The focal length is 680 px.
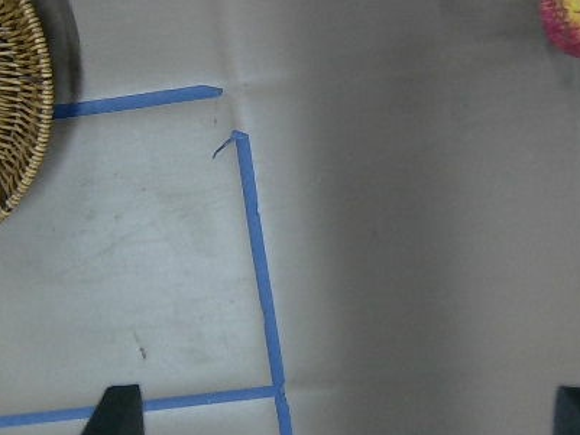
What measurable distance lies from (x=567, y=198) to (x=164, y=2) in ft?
1.043

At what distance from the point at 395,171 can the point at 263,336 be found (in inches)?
6.32

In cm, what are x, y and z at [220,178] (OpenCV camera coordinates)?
(-5.0, -2.8, 48.7)

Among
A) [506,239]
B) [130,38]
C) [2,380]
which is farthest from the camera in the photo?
[2,380]

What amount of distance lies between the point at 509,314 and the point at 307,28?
0.856 feet

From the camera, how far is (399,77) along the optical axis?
18.35 inches

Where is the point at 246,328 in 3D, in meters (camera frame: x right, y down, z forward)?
(-0.033, 0.085, 0.519)

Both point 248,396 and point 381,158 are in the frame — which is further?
point 248,396

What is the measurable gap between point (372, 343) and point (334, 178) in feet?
0.434

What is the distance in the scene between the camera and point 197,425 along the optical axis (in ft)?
1.778

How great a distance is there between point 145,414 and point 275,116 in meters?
0.257

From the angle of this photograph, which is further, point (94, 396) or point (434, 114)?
point (94, 396)

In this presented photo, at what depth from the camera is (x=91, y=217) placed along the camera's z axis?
1.629ft

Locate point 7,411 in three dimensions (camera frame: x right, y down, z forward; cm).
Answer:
(-22.3, 15.3, 54.1)

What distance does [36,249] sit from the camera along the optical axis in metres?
0.504

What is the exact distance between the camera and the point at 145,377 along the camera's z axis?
0.532m

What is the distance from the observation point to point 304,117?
475 mm

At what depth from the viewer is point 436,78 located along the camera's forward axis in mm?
466

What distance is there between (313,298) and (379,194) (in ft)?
0.307

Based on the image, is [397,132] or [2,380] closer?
[397,132]

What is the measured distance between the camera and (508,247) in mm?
500

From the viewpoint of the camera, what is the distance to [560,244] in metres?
0.499

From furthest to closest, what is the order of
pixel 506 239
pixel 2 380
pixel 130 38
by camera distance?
pixel 2 380
pixel 506 239
pixel 130 38
